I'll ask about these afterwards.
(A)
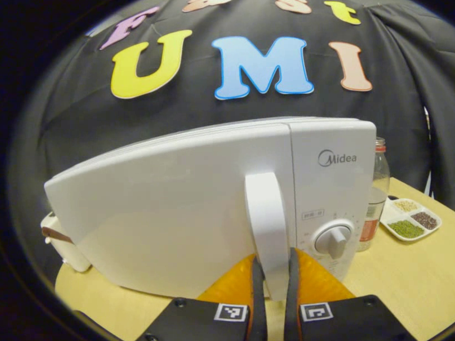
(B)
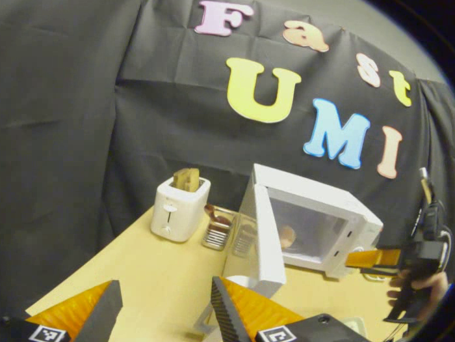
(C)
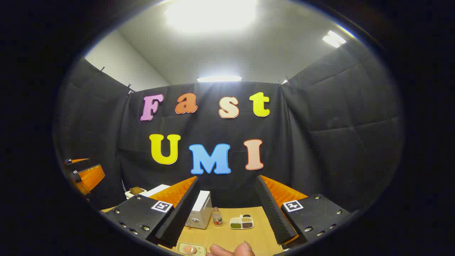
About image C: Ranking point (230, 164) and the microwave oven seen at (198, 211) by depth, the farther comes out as point (230, 164).
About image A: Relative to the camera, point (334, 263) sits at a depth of 0.14 m.
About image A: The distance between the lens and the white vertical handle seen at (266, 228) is 0.09 m.
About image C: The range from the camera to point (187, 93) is 1.00 m.
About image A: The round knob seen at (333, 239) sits 0.12 m from the camera.
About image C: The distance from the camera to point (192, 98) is 0.98 m.
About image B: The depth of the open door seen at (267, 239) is 0.27 m.
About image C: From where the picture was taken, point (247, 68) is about 2.29 m away.
